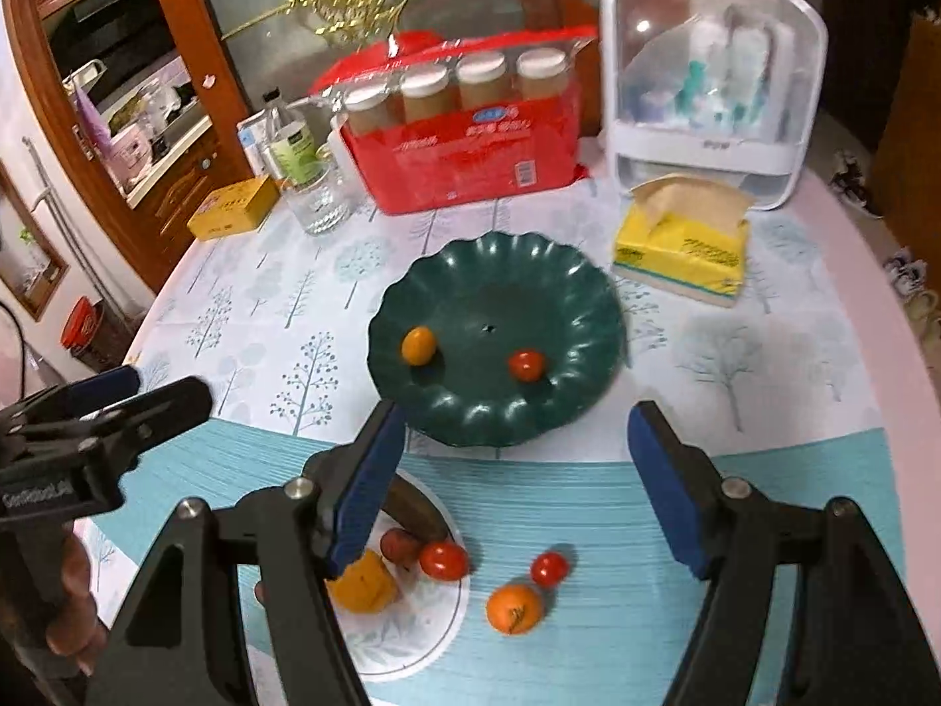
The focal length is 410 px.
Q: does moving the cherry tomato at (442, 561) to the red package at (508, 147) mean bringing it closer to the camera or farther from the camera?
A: Farther
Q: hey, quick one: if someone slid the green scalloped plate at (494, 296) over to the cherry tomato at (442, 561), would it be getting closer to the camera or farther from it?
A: Closer
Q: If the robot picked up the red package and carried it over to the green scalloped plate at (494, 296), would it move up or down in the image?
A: Down
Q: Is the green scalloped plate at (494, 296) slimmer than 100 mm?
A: Nope
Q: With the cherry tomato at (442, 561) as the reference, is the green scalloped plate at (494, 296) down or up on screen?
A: Up
